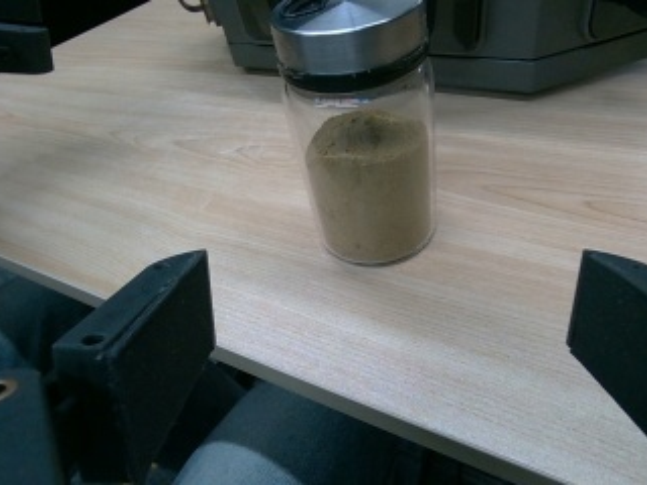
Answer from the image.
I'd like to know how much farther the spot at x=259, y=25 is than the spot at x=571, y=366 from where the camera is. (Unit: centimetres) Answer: around 21.0 cm
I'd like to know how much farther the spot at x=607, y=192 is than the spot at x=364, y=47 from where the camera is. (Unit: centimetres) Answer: around 7.2 cm
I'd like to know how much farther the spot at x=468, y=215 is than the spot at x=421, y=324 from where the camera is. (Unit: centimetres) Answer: around 4.5 cm
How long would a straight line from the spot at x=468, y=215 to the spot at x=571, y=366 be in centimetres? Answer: around 9.8 cm
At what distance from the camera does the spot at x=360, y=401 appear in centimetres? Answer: around 17.4 cm
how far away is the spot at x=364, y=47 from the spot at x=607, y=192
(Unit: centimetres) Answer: around 16.5 cm
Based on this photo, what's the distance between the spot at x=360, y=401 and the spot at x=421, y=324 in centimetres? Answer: around 4.4 cm
